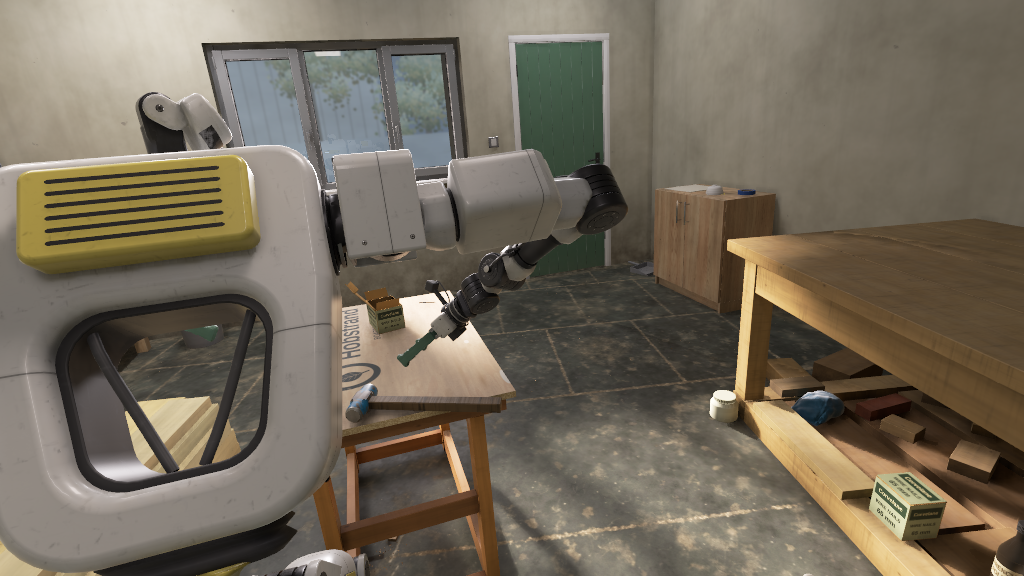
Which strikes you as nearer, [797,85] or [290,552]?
[290,552]

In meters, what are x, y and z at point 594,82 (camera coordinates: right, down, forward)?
(0.717, -1.785, 4.277)

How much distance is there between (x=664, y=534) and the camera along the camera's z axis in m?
1.683

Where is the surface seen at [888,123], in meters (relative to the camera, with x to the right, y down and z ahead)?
(1.969, -0.860, 2.574)

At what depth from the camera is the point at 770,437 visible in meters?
2.040

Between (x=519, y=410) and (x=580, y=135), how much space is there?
279.1cm

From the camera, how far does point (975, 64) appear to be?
2184 mm

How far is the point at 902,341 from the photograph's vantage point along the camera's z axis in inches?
52.85

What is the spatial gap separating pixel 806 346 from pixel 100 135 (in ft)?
15.615

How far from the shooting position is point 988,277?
1526mm

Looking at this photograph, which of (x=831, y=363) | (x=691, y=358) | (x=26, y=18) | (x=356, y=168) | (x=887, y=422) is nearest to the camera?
(x=356, y=168)

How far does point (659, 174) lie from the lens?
180.35 inches

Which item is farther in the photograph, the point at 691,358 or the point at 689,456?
the point at 691,358

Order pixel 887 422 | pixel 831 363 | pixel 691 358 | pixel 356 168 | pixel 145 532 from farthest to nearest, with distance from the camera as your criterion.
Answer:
1. pixel 691 358
2. pixel 831 363
3. pixel 887 422
4. pixel 356 168
5. pixel 145 532

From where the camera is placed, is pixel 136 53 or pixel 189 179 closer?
pixel 189 179

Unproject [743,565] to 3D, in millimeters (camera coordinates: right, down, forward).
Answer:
(727, 872, 1546)

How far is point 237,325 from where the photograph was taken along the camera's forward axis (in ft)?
12.932

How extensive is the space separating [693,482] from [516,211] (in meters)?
1.593

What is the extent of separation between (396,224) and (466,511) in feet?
3.216

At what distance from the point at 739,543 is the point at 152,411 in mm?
2295

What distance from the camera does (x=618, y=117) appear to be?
14.539ft

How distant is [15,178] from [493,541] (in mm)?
1310

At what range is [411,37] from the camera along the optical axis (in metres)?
3.747
